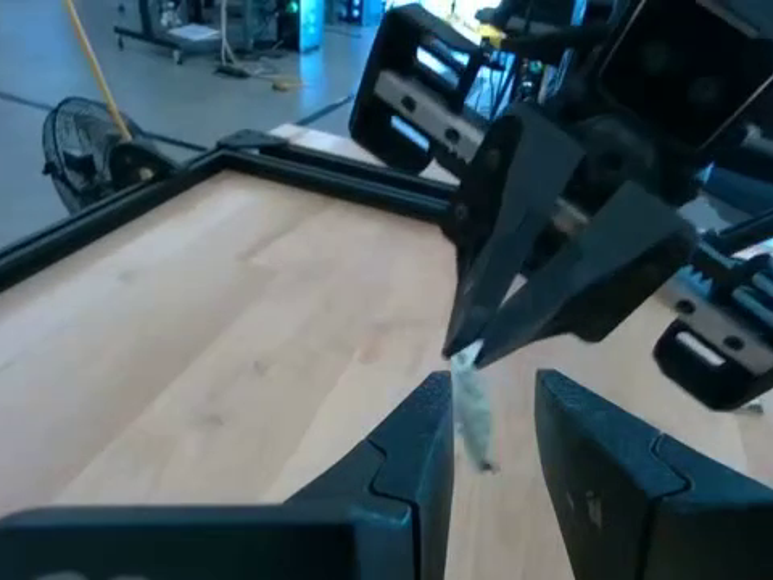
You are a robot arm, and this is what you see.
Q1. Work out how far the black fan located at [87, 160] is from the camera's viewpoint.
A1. 55.1 inches from the camera.

